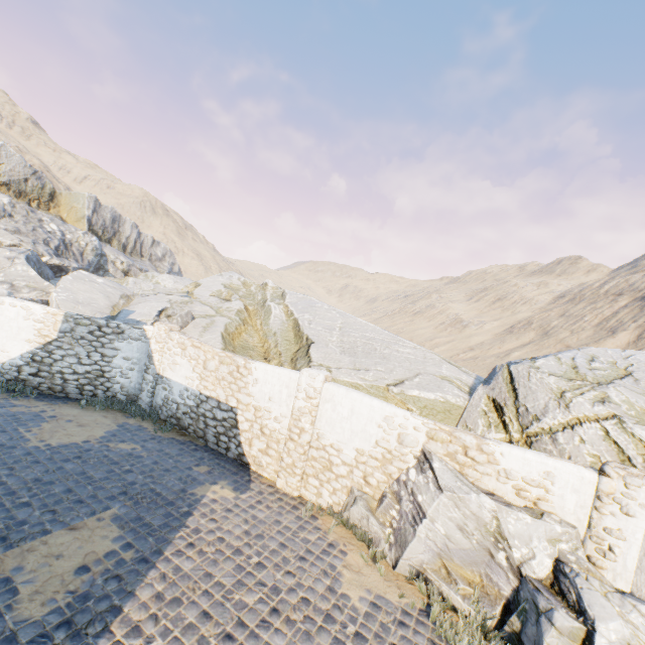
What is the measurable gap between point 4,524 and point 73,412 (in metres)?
5.35

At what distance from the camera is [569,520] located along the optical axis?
19.2ft

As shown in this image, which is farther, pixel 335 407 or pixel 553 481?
pixel 335 407

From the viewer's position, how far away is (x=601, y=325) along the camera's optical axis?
42.3 metres

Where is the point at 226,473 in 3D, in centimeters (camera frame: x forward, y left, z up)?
(876, 261, -409)

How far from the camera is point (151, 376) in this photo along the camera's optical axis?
1145 cm

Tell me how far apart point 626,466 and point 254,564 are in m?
6.94

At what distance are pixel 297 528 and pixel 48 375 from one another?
33.9ft

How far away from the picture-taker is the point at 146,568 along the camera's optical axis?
5363mm

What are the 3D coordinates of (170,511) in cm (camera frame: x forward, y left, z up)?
(683, 321, -400)

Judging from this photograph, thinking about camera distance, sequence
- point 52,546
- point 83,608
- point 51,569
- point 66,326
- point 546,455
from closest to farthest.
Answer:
point 83,608
point 51,569
point 52,546
point 546,455
point 66,326

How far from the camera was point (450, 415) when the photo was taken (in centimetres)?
992

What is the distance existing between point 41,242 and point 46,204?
1089 cm

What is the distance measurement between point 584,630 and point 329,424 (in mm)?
5390

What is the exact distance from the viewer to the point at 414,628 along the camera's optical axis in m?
5.34

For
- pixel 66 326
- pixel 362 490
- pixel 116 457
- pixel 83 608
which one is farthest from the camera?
pixel 66 326

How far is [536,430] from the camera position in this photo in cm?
764

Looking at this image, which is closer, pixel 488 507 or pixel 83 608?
pixel 83 608

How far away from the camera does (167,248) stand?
39.4m

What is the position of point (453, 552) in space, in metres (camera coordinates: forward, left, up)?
(6.22, -2.52, -4.44)

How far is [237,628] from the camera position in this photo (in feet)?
15.5

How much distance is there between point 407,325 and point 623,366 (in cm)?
6469

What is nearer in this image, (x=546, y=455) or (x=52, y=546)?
(x=52, y=546)
